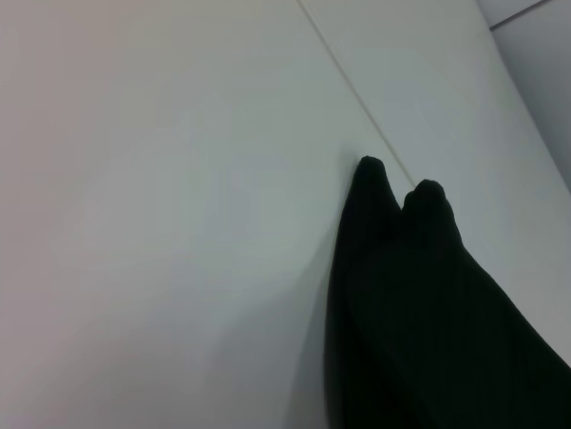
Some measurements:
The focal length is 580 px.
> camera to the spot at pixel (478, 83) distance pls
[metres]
0.641
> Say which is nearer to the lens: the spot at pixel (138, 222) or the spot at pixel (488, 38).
spot at pixel (138, 222)
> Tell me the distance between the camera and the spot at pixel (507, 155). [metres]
0.628
